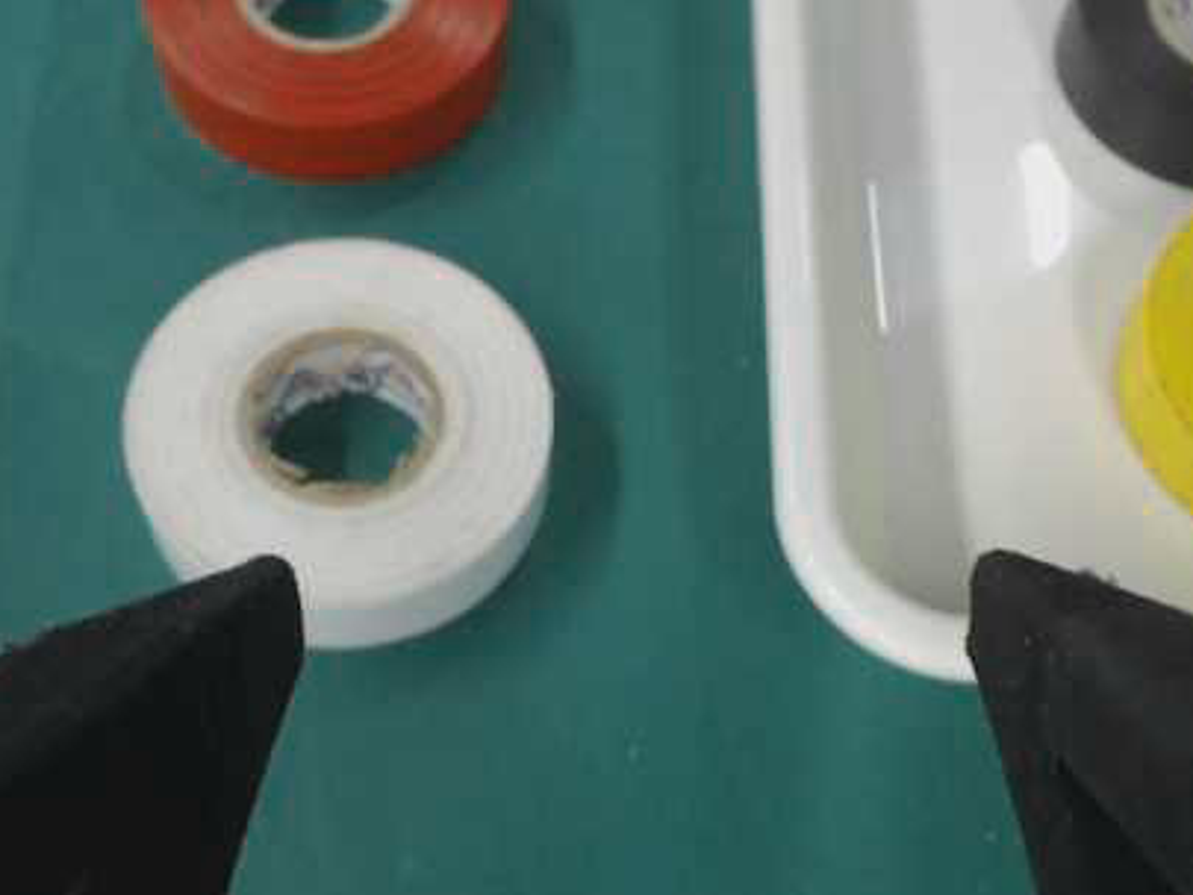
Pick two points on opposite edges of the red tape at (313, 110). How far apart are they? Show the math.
Physical size ~ 7.1 cm
Edge pixels: (145, 13), (508, 13)
Size in the image = 508 - 145 = 363 px
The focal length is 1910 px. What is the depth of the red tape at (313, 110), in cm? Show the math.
Distance = focal length * physical size / size in the image = 1910 * 7.1 / 363 = 37.4 cm
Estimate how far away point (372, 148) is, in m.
0.377
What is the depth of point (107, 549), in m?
0.344
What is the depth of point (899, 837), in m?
0.330
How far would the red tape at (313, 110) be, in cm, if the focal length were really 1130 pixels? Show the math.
Distance = focal length * physical size / size in the image = 1130 * 7.1 / 363 = 22.1 cm
